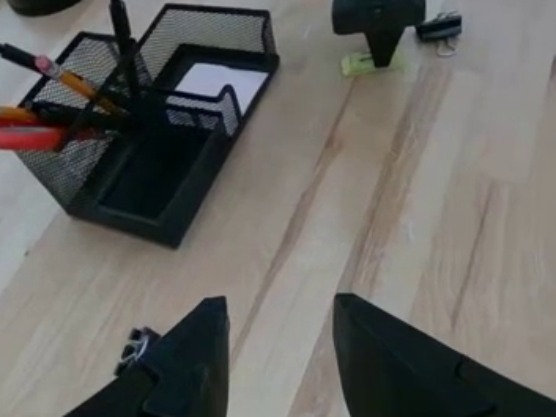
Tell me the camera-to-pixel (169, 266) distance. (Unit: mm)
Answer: 360
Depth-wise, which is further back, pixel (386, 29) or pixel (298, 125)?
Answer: pixel (298, 125)
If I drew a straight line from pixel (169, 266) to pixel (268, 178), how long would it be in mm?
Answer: 100
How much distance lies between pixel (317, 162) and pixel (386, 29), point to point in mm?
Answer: 104
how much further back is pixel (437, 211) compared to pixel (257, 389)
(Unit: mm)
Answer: 52
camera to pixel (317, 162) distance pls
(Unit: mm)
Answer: 392
